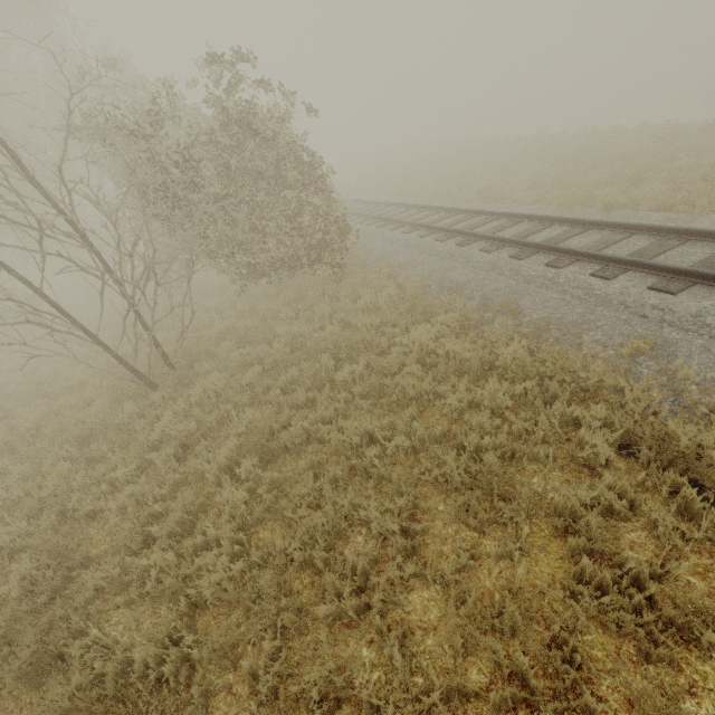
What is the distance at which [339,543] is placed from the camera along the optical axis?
4219 millimetres

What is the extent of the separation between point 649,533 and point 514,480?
49.4 inches

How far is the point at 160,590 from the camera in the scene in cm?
405

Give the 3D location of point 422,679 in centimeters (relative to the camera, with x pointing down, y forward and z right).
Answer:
(272, 301, 55)

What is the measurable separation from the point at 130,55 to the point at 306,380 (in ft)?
76.7

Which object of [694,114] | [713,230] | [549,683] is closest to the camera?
[549,683]

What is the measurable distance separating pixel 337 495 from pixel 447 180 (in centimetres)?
2114

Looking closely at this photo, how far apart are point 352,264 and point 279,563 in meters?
9.43

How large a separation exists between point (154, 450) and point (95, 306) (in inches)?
535

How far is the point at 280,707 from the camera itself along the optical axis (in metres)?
3.10

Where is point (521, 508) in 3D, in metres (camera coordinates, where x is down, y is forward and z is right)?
(1.59, 3.75, 1.72)

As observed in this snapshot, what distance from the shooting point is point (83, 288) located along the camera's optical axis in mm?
20734

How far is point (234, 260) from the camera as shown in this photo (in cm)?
907

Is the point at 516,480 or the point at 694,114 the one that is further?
the point at 694,114

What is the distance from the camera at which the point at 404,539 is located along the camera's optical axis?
4059 mm

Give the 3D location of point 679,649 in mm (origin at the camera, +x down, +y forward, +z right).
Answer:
(2263, 2770, 2497)

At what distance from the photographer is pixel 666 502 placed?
3.62 metres

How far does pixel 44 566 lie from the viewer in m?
4.64

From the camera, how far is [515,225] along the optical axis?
987 centimetres

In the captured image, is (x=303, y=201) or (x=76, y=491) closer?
(x=76, y=491)

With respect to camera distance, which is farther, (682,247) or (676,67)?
(676,67)

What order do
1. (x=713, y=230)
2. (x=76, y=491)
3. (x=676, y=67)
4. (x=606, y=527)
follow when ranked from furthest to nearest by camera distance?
(x=676, y=67)
(x=713, y=230)
(x=76, y=491)
(x=606, y=527)
